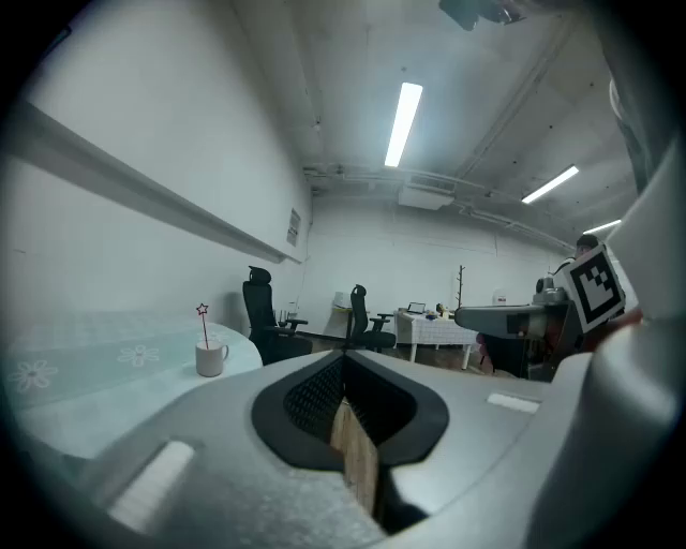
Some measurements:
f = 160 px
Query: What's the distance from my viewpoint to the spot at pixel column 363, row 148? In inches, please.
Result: Roughly 85.1 in
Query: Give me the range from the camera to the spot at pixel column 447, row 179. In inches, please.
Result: Roughly 90.6 in
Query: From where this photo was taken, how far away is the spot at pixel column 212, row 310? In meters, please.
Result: Roughly 1.255 m
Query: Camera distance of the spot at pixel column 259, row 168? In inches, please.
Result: Roughly 56.6 in
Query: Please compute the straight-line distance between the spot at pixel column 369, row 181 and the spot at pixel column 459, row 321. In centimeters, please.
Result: Roughly 330.5 cm
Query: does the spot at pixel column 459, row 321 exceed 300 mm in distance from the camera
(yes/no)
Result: No
